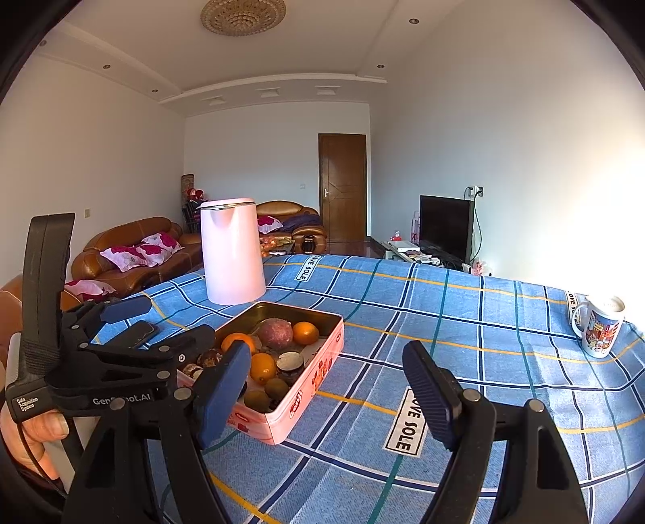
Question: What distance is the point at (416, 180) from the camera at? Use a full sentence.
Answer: The point at (416, 180) appears at a camera distance of 250.7 centimeters.

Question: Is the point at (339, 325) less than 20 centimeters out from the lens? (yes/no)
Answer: No

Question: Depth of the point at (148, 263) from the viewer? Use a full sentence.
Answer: The camera is separated from the point at (148, 263) by 203.5 centimeters.

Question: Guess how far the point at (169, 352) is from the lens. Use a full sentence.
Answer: The depth at the point at (169, 352) is 11.7 centimeters.

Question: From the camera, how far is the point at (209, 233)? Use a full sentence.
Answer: In this image, the depth of the point at (209, 233) is roughly 45.1 centimeters.

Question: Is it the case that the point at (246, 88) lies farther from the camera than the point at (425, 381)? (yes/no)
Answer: Yes

